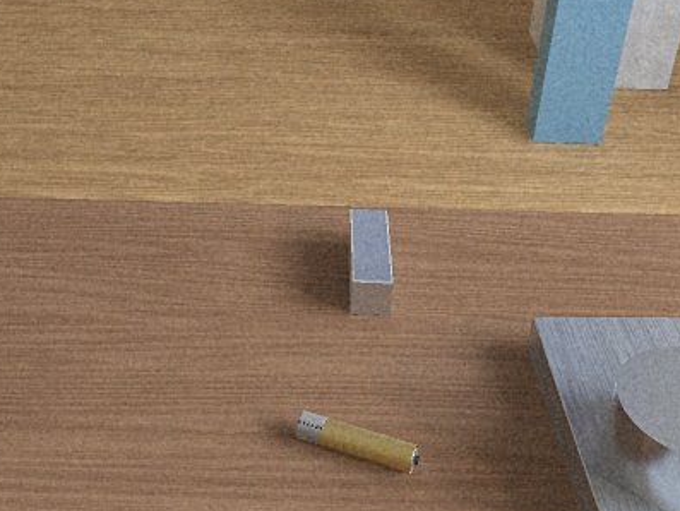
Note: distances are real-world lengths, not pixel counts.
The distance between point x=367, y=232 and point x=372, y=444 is 12 centimeters.
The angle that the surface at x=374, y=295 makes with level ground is 90°.
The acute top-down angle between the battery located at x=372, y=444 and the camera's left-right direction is 19°.
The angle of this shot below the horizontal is 37°.
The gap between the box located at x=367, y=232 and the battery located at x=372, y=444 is 7 centimeters.
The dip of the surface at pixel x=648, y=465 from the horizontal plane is 90°.
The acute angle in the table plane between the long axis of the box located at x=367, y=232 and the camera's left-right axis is 90°.
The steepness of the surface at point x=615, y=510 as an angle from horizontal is 0°.
